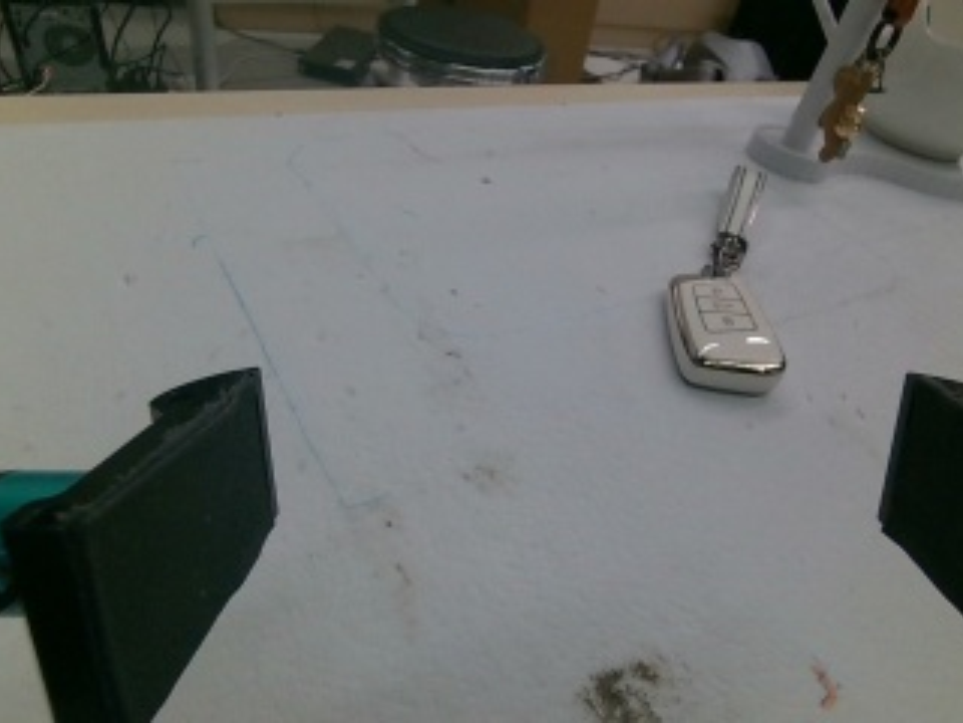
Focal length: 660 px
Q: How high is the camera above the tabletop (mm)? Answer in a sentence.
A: It's 157 mm up.
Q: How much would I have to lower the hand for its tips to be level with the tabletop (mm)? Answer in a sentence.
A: The drop is 80 mm.
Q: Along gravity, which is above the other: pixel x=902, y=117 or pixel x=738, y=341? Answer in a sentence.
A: It's pixel x=902, y=117.
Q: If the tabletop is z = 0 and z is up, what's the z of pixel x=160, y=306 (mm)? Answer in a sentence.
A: It's 0 mm up.
